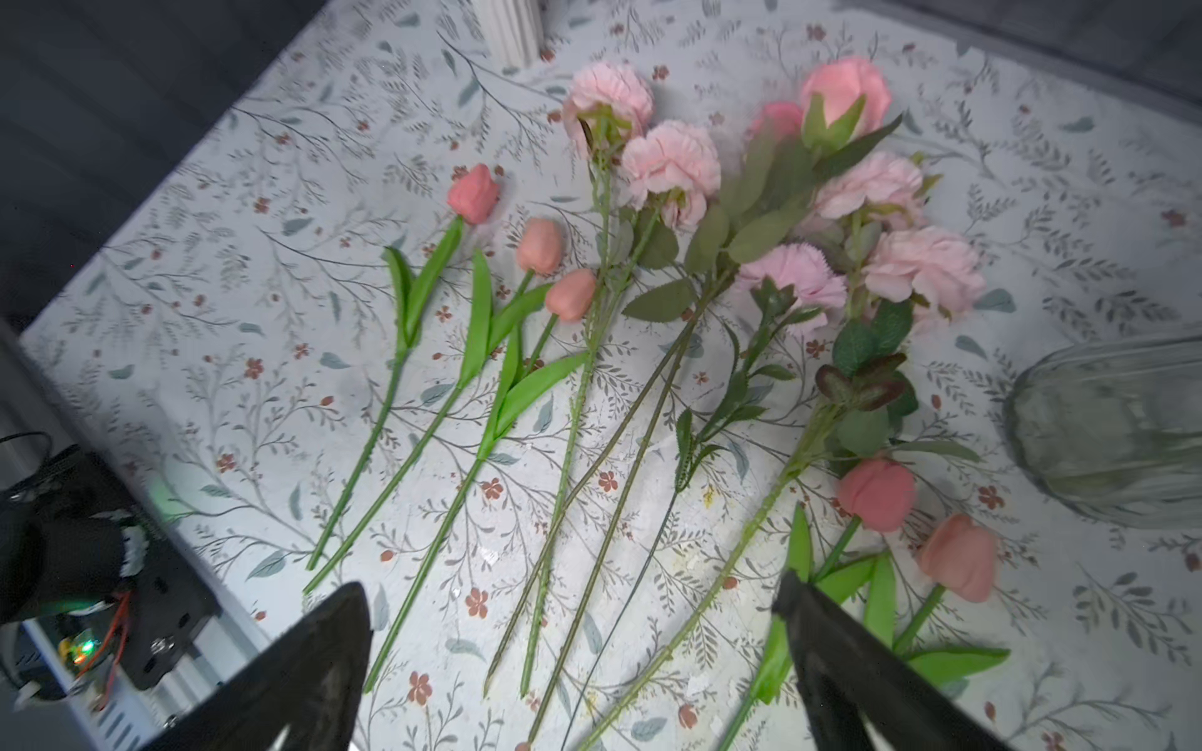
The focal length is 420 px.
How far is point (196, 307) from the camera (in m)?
0.40
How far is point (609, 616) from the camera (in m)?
0.29
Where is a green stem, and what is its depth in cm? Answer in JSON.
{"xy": [936, 592], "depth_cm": 26.4}
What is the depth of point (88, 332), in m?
0.41
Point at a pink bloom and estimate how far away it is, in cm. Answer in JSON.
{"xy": [670, 163], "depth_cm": 31.7}
